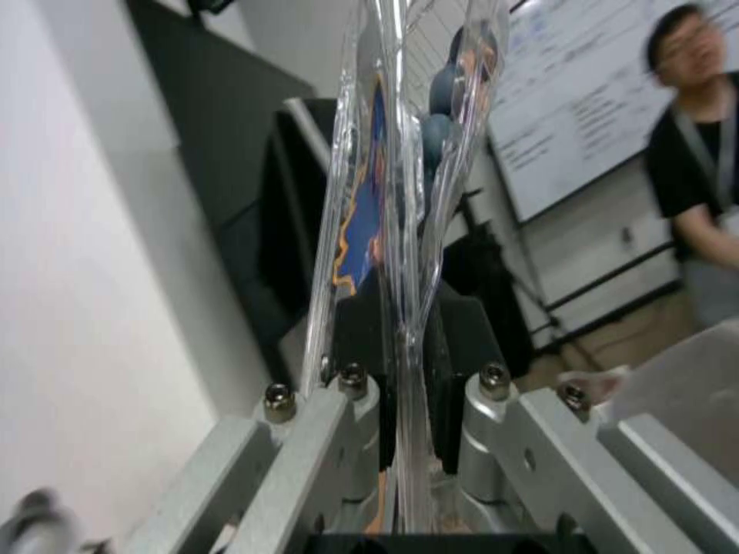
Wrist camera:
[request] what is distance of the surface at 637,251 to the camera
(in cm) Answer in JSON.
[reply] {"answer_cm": 236.8}
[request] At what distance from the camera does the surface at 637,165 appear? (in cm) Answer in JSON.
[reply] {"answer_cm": 226.5}
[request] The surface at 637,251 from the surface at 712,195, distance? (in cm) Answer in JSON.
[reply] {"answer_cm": 115.2}
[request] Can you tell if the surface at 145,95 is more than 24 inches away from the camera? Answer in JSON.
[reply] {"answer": true}
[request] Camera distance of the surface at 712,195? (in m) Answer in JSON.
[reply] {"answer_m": 1.323}
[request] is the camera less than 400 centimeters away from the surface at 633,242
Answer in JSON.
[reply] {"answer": true}
